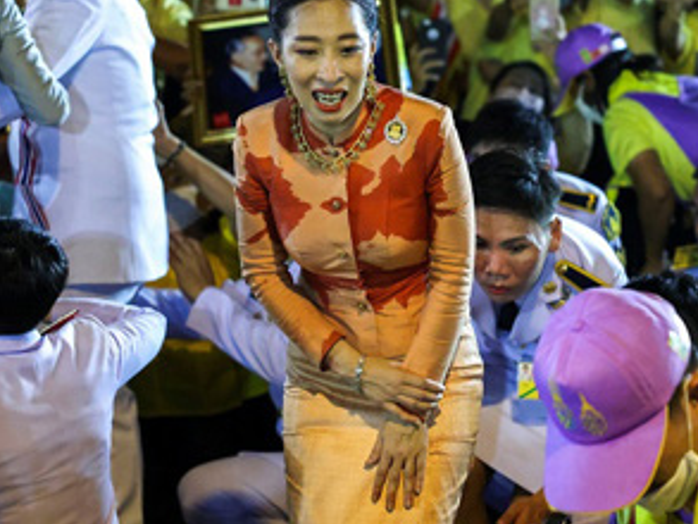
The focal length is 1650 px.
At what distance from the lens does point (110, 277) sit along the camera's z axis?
447 cm

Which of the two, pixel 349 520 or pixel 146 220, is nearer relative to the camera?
pixel 349 520

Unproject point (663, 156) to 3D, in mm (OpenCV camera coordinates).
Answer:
(1252, -422, 6577)

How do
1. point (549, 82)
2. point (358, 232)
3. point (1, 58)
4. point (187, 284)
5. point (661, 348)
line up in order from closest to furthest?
1. point (661, 348)
2. point (358, 232)
3. point (1, 58)
4. point (187, 284)
5. point (549, 82)

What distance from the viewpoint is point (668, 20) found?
314 inches

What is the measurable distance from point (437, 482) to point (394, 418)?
0.65 ft

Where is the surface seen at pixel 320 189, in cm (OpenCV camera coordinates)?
(-6, -15, 351)

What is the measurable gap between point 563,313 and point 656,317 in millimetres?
154

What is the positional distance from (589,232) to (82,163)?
1.48 meters

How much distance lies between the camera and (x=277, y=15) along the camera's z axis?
3476 mm

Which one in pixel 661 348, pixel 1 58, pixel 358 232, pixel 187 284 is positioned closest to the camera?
pixel 661 348

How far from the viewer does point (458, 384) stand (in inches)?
145

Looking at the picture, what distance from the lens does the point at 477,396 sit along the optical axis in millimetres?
3740

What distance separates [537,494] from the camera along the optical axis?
4246mm

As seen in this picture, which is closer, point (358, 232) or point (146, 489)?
point (358, 232)

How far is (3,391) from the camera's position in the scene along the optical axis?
366 centimetres

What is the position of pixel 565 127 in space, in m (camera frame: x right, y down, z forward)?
(0.94, -0.59, 7.18)

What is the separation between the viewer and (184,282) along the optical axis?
208 inches

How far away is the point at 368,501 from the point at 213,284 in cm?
199

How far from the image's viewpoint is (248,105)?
552 cm

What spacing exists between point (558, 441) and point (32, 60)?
2065 millimetres

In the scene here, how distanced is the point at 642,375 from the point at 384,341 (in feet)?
3.89

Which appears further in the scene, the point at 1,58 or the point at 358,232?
the point at 1,58
